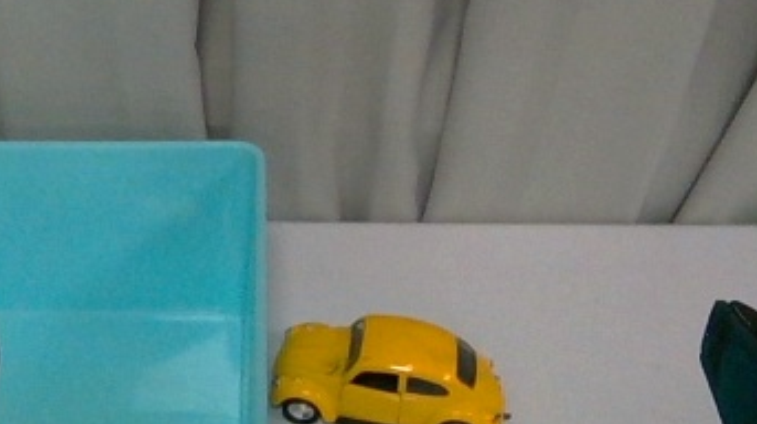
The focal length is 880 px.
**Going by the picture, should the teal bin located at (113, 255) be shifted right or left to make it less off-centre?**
right

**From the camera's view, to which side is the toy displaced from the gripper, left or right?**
right

